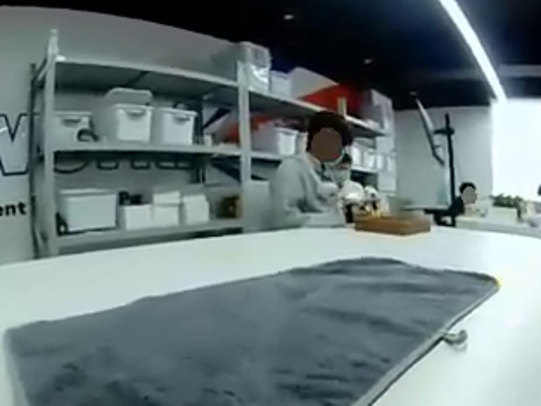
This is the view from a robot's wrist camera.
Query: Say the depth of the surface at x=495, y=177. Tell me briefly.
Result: Approximately 526 cm.
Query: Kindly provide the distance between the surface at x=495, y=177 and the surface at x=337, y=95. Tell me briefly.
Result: Roughly 289 cm in a straight line.
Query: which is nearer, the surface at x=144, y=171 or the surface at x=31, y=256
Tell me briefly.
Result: The surface at x=31, y=256 is in front.
